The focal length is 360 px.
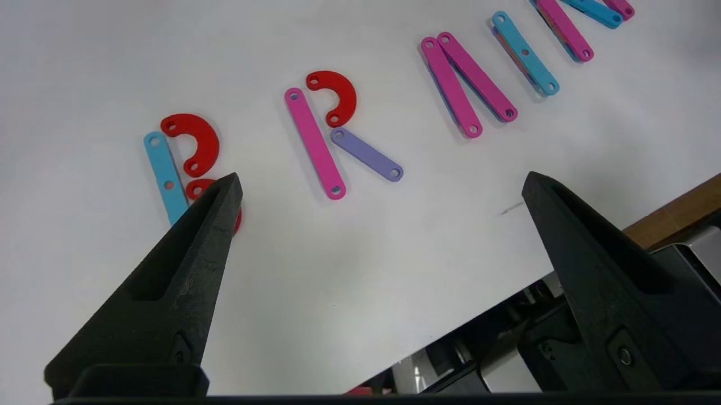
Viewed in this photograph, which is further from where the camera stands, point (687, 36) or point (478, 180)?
point (687, 36)

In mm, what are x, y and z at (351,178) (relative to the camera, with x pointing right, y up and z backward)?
(-5, 23, -379)

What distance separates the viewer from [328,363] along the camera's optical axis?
33.3 cm

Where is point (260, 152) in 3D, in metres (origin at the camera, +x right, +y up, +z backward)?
(-0.101, 0.050, -0.380)

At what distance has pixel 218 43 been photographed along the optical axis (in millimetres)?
410

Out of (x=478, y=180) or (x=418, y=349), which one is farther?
(x=478, y=180)

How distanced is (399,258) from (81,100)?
0.377 m

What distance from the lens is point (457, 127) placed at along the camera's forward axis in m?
0.400

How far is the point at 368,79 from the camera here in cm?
40.8

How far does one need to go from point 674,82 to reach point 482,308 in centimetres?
36.4

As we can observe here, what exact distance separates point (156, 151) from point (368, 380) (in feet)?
0.993

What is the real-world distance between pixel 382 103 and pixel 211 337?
29.2 centimetres

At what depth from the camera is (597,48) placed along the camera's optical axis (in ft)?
1.431

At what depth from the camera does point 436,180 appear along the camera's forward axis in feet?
1.259

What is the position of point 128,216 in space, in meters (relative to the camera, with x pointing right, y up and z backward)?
(-0.226, -0.017, -0.357)

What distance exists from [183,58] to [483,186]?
358 millimetres

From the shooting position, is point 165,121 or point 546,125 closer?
point 165,121

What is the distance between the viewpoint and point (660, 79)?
0.431 m

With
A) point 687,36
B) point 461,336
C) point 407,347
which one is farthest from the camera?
point 687,36

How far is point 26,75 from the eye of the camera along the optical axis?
1.285 feet

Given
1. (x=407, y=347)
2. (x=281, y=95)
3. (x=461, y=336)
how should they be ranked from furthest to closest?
(x=281, y=95) > (x=461, y=336) > (x=407, y=347)

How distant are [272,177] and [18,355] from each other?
0.273 metres

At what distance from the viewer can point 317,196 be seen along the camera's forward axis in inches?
14.66
